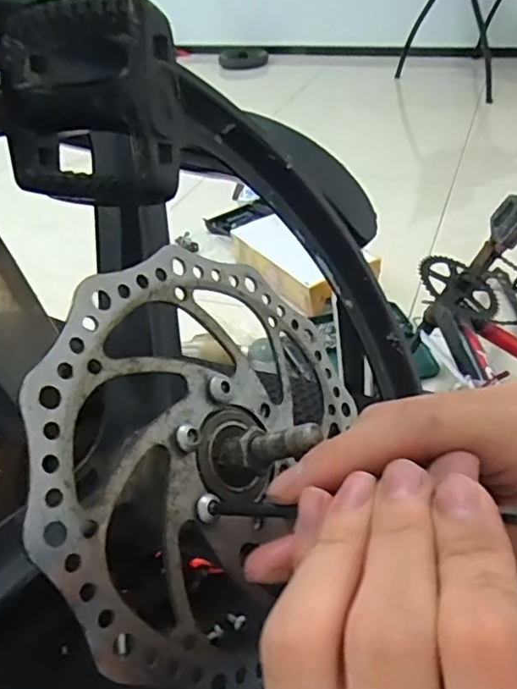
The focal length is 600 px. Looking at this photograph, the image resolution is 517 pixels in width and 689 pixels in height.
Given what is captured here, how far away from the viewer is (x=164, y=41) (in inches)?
8.96

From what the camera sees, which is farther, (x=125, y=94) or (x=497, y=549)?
(x=125, y=94)

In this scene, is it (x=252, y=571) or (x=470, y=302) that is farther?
(x=470, y=302)

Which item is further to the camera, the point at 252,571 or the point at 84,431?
the point at 84,431

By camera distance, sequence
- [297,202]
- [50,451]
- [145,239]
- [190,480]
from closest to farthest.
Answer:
[50,451] < [190,480] < [145,239] < [297,202]

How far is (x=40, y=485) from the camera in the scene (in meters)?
0.160

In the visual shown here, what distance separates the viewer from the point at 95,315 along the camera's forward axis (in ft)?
0.614

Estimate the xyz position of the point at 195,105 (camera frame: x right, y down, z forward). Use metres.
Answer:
(-0.033, -0.128, 0.324)

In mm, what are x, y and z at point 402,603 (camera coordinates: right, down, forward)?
(29, 52, 118)

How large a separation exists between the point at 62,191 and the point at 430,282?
0.871 m

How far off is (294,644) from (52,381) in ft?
0.321

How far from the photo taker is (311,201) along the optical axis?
1.211 ft

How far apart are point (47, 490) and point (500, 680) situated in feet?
0.383

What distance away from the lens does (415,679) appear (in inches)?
4.15

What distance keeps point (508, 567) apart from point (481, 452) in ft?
0.152

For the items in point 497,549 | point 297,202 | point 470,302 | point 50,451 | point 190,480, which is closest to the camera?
point 497,549

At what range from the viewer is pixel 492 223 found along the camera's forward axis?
3.755 ft

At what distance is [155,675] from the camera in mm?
167

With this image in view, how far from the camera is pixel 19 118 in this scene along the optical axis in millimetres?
246

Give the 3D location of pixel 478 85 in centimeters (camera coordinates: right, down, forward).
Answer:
(93.2, -109.4, 253.4)

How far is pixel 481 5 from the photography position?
2.356 m

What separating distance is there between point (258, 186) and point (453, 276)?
30.66 inches

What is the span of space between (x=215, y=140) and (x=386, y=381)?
18.0 cm
